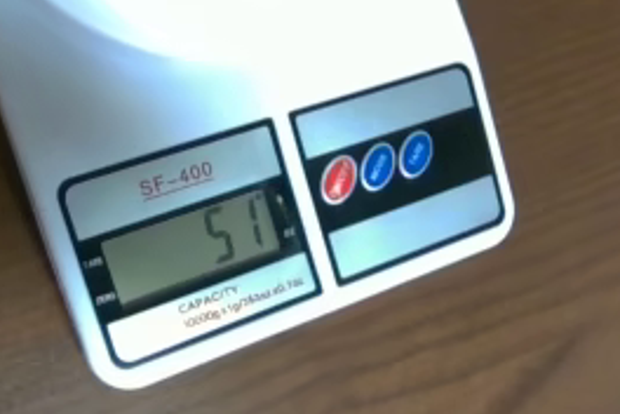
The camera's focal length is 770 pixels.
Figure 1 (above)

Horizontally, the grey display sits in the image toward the left.
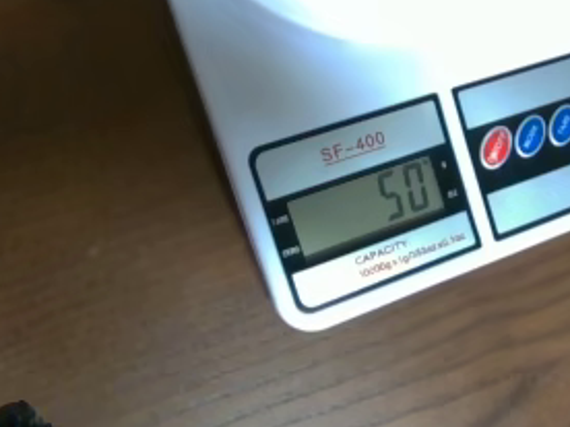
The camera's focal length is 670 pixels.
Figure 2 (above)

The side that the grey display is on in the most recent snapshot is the right.
